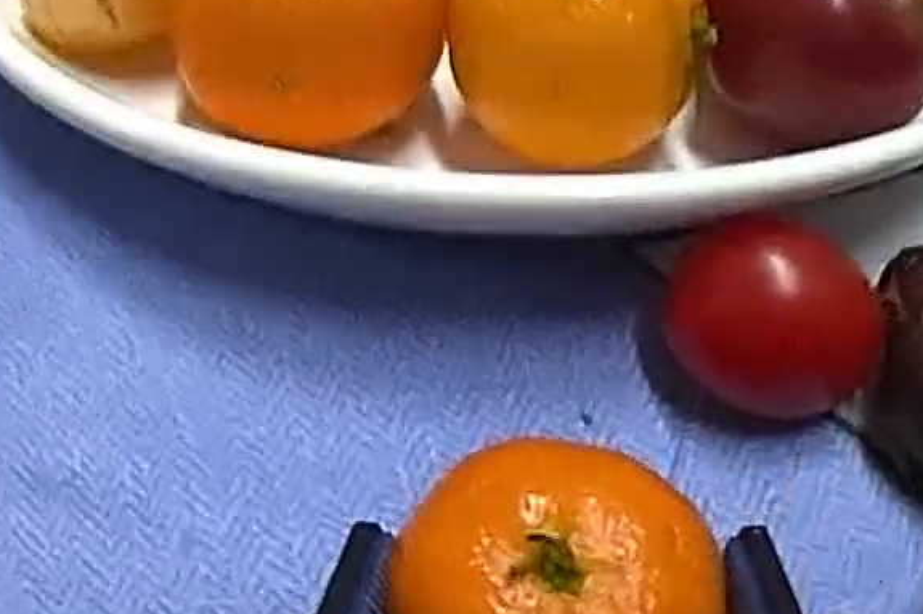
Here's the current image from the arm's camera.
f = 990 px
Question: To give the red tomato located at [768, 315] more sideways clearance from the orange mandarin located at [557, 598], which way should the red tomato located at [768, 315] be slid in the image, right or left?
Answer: right

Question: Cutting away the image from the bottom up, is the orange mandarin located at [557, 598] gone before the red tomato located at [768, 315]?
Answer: yes

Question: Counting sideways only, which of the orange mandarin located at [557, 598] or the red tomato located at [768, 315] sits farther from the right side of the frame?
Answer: the orange mandarin

